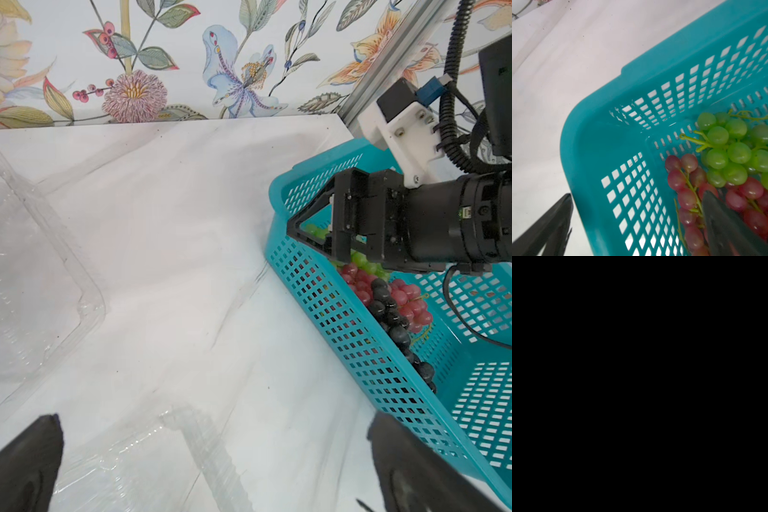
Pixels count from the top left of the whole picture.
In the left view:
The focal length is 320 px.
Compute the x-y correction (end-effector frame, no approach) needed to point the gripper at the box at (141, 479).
6.4 cm left; 19.0 cm down
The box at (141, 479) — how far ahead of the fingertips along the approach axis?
Roughly 9.6 cm
